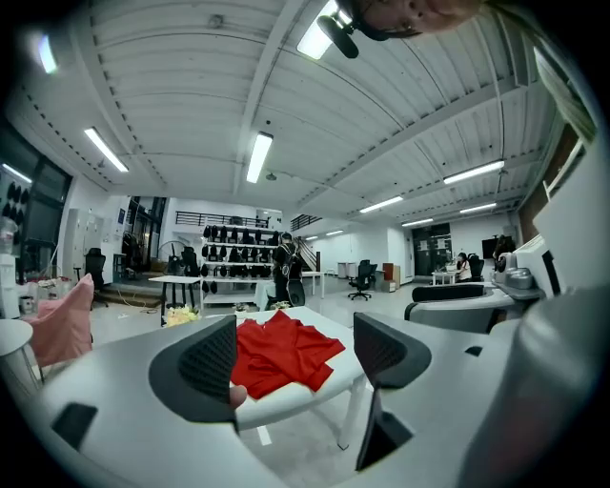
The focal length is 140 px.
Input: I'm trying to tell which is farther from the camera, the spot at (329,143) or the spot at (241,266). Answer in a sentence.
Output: Measured from the camera, the farther of the spot at (329,143) and the spot at (241,266) is the spot at (241,266).
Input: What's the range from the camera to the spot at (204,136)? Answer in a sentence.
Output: The picture puts the spot at (204,136) at a depth of 1.65 m.
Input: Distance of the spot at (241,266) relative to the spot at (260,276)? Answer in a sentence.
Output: Taking depth into account, the spot at (260,276) and the spot at (241,266) are 0.53 m apart.
